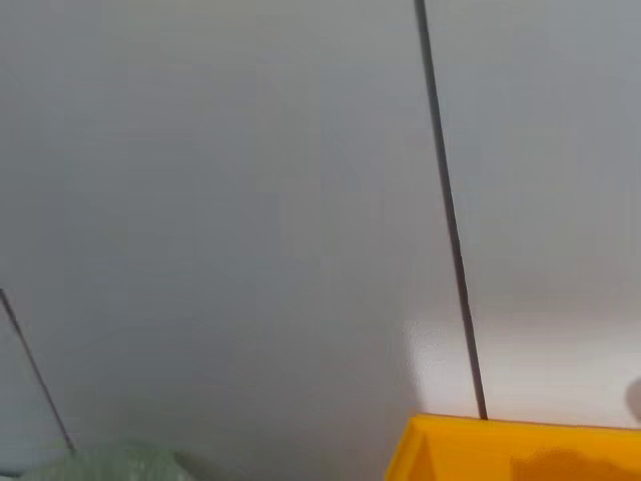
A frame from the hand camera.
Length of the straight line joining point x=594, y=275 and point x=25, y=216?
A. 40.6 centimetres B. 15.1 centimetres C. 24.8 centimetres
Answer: A
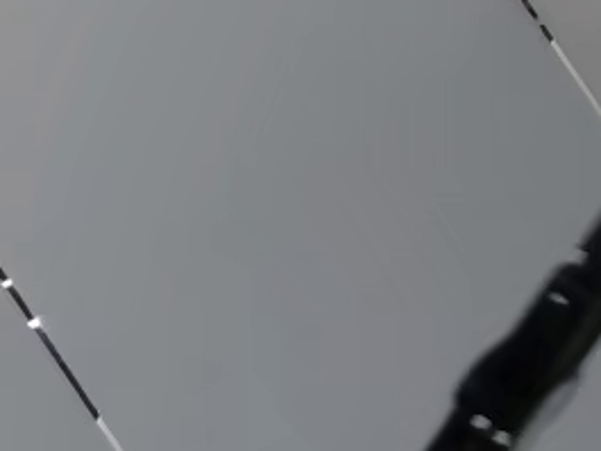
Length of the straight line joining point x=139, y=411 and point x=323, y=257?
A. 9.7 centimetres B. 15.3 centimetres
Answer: B
